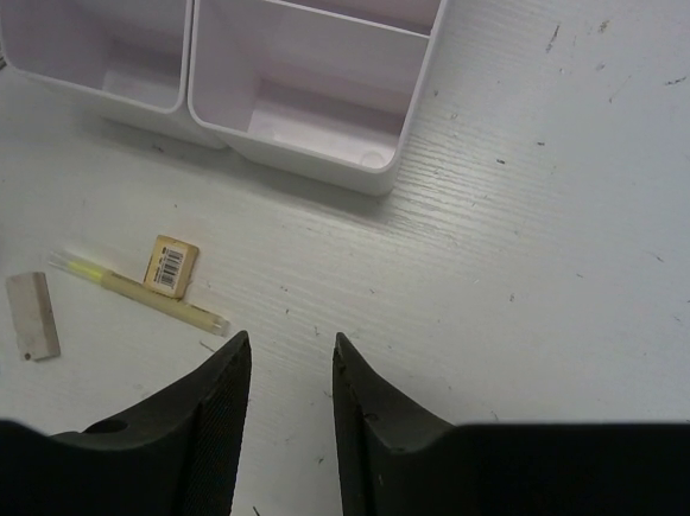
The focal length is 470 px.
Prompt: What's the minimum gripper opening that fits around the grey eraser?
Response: 0.023 meters

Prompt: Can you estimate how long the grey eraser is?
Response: 0.053 meters

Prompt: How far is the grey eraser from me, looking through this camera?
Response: 0.286 meters

